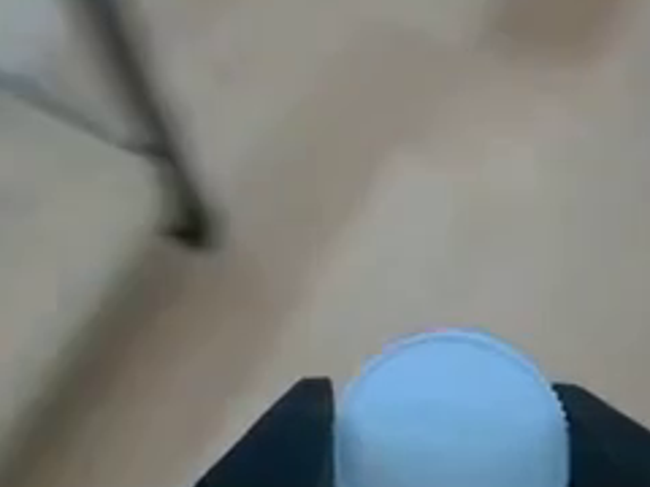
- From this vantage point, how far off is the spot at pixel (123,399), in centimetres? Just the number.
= 28.9
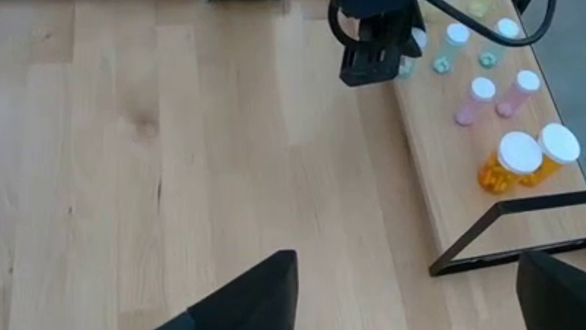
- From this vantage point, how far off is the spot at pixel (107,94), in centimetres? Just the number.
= 58.6
